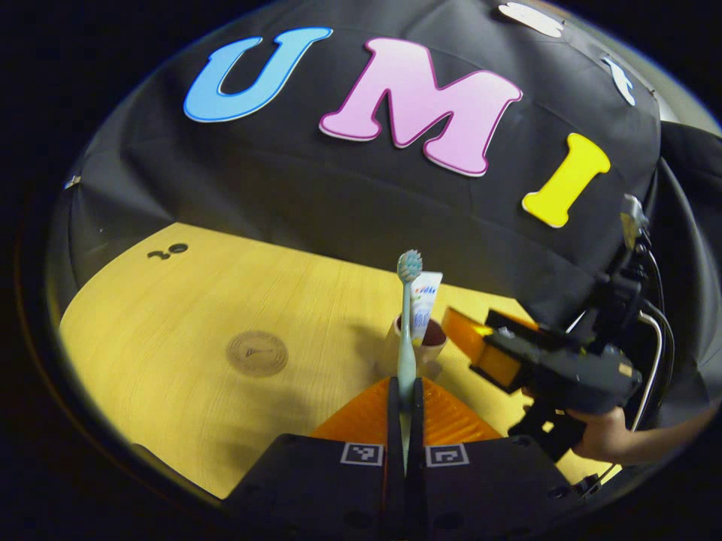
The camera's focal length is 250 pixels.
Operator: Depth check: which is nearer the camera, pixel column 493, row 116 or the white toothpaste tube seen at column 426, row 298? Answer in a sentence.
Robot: Between pixel column 493, row 116 and the white toothpaste tube seen at column 426, row 298, the one more in the foreground is the white toothpaste tube seen at column 426, row 298.
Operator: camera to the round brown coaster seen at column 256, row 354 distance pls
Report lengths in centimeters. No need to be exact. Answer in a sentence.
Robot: The distance between the lens and the round brown coaster seen at column 256, row 354 is 30 cm.
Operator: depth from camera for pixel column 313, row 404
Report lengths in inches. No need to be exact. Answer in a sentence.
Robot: Pixel column 313, row 404 lies at roughly 10 in from the camera.
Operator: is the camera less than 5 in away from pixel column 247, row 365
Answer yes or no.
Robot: no
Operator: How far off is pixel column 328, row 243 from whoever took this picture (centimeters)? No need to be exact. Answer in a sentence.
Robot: Looking through the camera, pixel column 328, row 243 is about 58 cm away.
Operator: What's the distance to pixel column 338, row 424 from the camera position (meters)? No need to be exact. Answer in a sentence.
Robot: Relative to the camera, pixel column 338, row 424 sits at a depth of 0.08 m.
